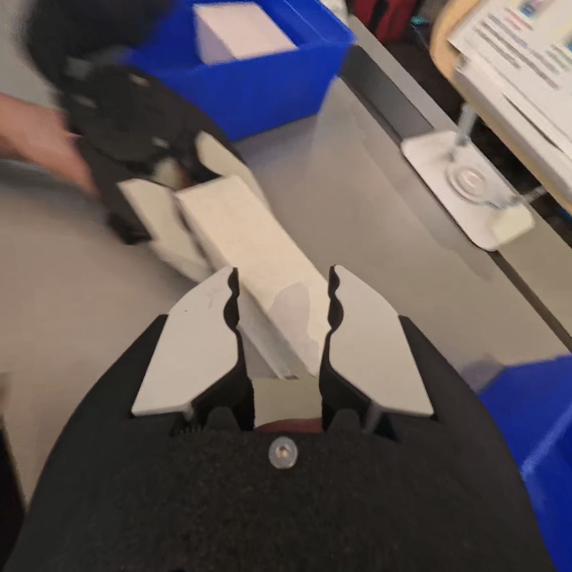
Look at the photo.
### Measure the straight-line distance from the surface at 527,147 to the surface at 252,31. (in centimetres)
About 38.6 cm, straight-line.

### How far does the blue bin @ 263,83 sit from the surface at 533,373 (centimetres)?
Approximately 44.3 cm.

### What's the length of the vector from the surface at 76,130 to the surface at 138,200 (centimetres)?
Straight line: 5.4 cm.

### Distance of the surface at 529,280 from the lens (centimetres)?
I'd estimate 36.9 cm.

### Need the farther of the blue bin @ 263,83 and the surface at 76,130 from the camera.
The blue bin @ 263,83, it's more distant.

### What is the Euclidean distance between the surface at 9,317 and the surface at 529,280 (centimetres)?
Roughly 63.8 cm in a straight line.

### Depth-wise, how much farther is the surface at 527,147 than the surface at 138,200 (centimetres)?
The gap is 9.9 cm.

